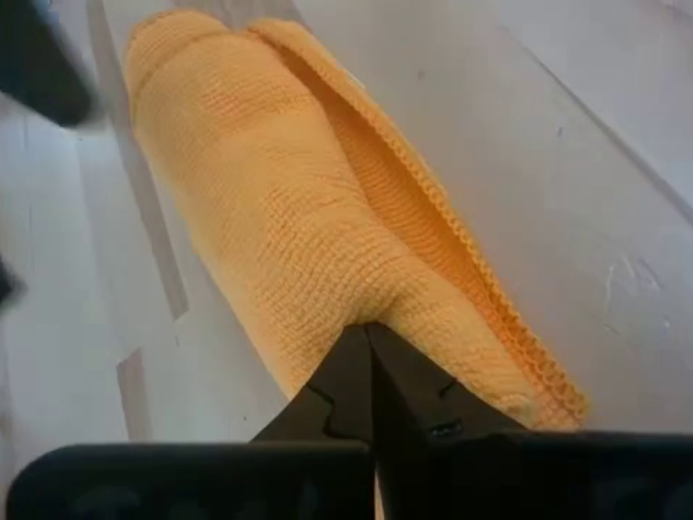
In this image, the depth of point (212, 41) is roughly 13.3 cm.
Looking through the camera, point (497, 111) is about 11.2 cm away.
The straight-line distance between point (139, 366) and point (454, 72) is 12.7 cm.
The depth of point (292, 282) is 10.5 cm.
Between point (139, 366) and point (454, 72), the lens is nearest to point (454, 72).
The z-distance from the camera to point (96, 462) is 3.3 cm.
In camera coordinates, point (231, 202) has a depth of 11.5 cm.
